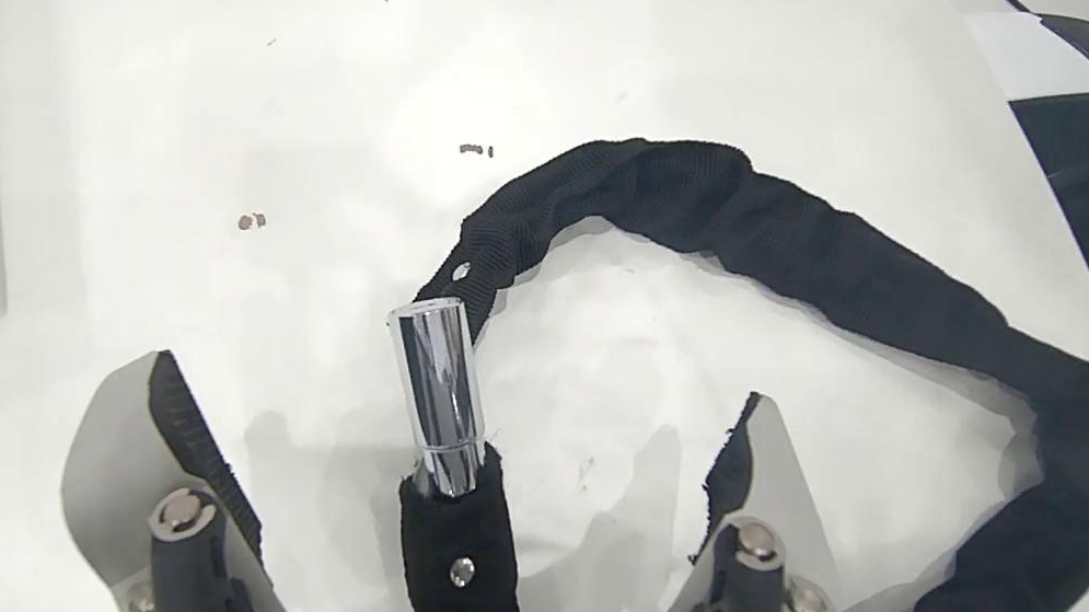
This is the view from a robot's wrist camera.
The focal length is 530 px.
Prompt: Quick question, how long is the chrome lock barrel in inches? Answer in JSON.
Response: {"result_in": 1.7}

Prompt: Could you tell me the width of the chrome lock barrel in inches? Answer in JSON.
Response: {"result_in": 0.6}

